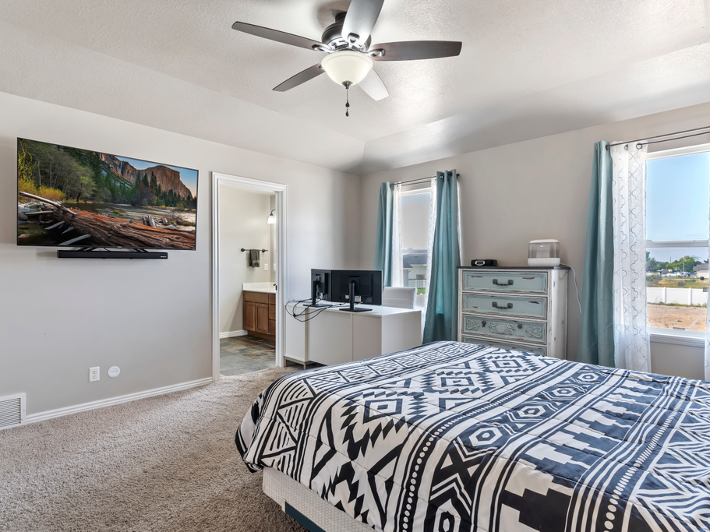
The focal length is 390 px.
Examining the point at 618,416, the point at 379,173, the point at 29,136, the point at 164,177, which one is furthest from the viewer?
the point at 379,173

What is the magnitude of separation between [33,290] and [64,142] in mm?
1190

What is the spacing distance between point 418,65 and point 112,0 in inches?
77.9

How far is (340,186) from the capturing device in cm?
544

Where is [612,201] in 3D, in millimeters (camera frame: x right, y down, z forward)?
(2246, -566, 3421)

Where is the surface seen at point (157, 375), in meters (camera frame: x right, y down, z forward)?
(-1.85, 1.03, 3.65)

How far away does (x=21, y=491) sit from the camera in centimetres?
208

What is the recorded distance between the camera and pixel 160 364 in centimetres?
367

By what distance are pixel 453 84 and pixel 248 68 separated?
164 centimetres

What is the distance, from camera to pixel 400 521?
1.19m

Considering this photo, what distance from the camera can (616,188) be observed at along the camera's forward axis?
342cm

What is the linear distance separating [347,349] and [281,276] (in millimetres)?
1291

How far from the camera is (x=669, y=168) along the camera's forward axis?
3.28 metres

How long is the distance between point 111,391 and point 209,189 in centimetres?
207

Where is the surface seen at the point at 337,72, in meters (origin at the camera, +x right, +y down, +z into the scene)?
(-0.10, -1.11, 2.25)

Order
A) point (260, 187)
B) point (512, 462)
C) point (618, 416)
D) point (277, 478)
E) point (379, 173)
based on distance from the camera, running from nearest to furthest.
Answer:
point (512, 462)
point (618, 416)
point (277, 478)
point (260, 187)
point (379, 173)

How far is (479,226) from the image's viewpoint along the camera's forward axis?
173 inches

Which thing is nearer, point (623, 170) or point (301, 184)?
point (623, 170)

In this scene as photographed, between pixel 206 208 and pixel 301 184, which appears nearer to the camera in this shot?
pixel 206 208

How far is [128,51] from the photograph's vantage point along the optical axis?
2735mm

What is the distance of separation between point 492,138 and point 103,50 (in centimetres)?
350

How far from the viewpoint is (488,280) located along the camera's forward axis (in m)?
3.79
